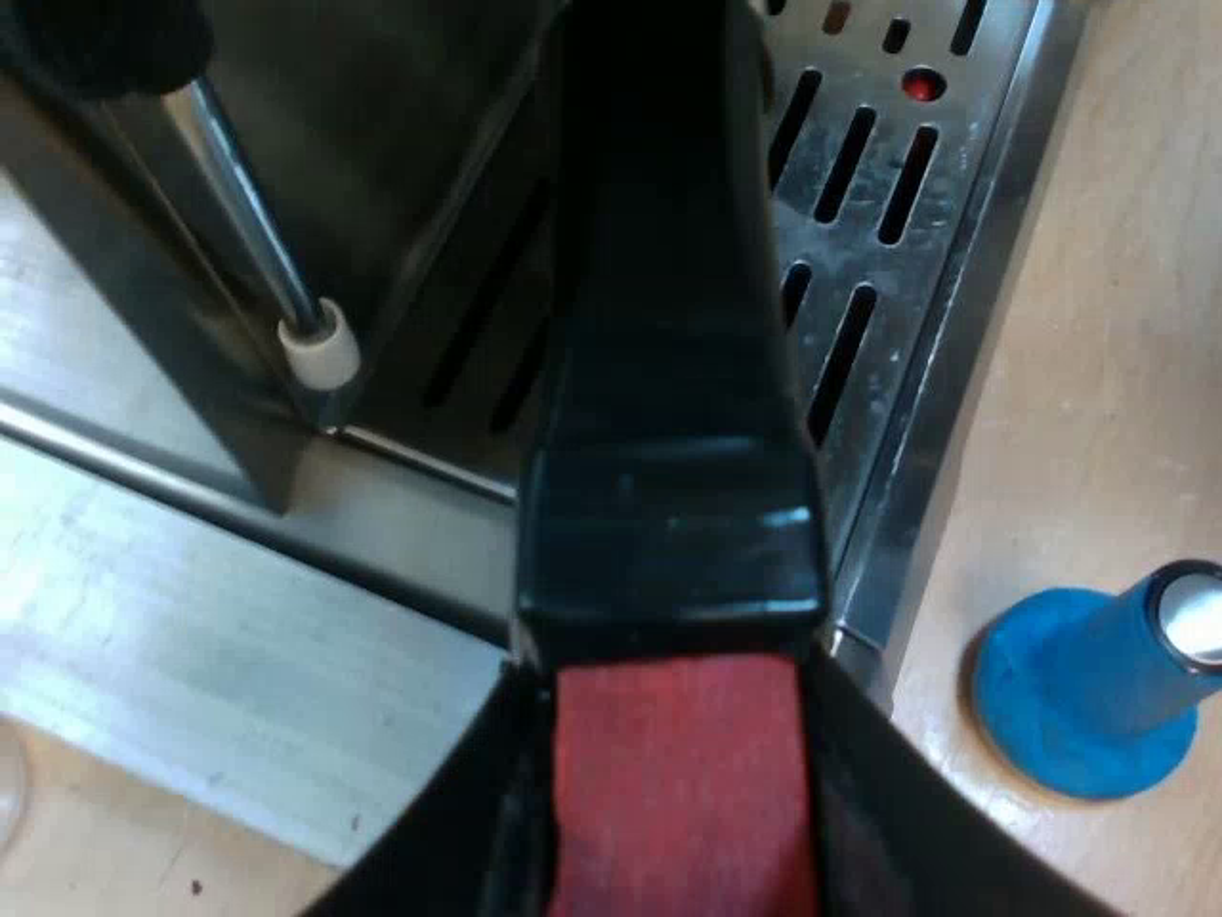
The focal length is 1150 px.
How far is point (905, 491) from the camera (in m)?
0.247
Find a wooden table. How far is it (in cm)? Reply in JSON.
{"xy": [1127, 344], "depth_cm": 32.7}
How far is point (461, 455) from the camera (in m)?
0.245
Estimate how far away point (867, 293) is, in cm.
26.6
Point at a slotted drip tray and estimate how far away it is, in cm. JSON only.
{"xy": [898, 172], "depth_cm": 27.9}
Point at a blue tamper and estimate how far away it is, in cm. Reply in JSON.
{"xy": [1098, 688], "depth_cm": 24.5}
